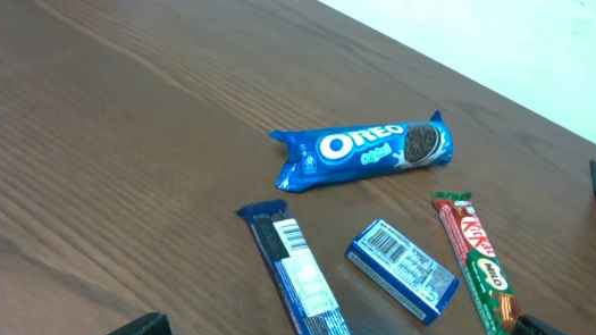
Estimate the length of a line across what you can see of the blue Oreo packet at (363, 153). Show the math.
Actual size ≈ 4.4 cm
Endpoints: (360, 126), (366, 177)
Apparent size = sqrt((366 - 360)^2 + (177 - 126)^2) = 51 px
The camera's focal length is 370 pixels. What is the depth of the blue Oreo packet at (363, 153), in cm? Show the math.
Distance = focal length * actual size / apparent size = 370 * 4.4 / 51 = 31.9 cm
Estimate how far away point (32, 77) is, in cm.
30.3
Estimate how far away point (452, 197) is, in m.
0.334
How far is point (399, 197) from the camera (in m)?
0.338
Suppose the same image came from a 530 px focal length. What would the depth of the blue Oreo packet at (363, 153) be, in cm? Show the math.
Distance = focal length * actual size / apparent size = 530 * 4.4 / 51 = 45.7 cm
